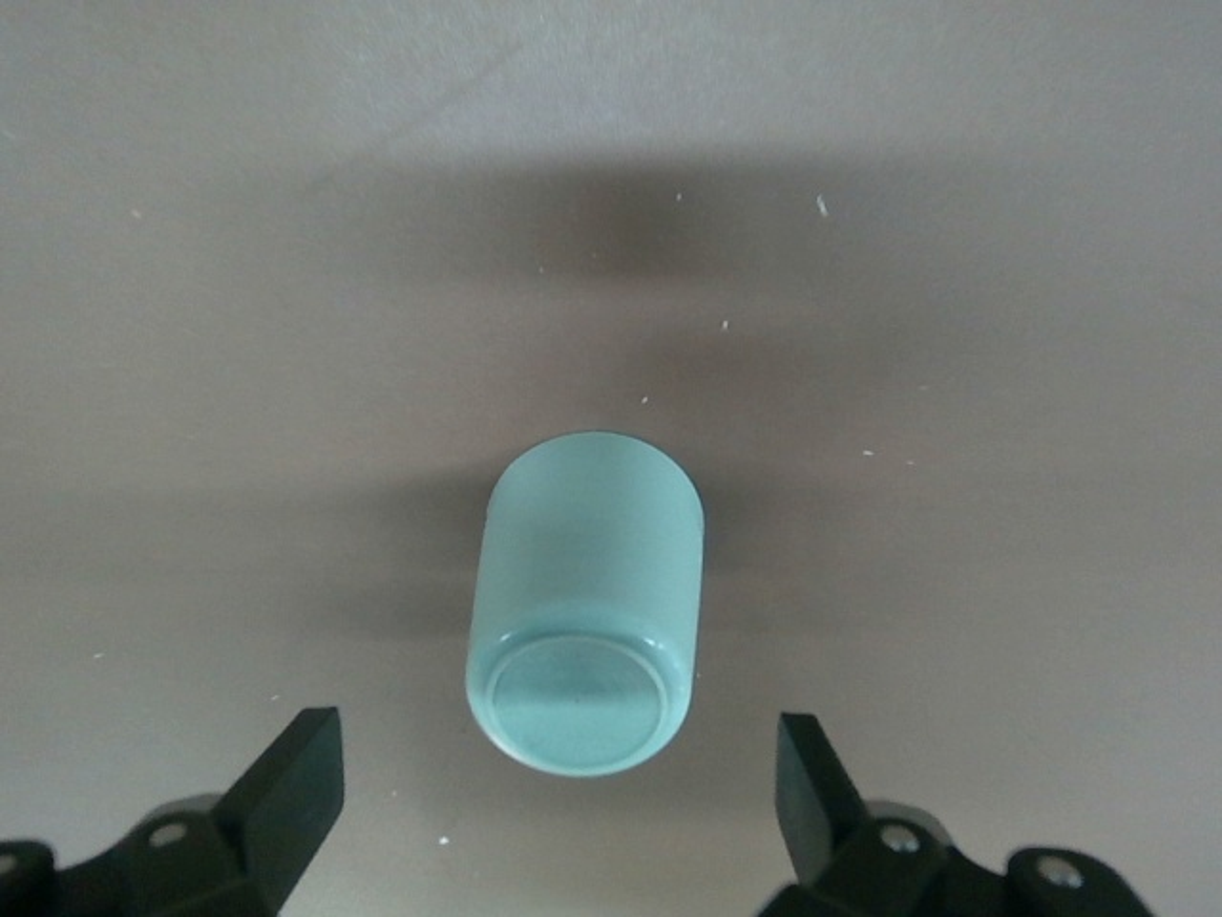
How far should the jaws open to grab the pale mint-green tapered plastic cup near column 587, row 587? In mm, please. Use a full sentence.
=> The true width of the pale mint-green tapered plastic cup near column 587, row 587 is 60mm.
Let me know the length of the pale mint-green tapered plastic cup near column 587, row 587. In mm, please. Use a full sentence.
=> Along its longest axis, the pale mint-green tapered plastic cup near column 587, row 587 measures 103mm.
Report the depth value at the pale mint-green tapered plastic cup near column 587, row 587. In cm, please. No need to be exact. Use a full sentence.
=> The pale mint-green tapered plastic cup near column 587, row 587 appears at a camera distance of 18cm.
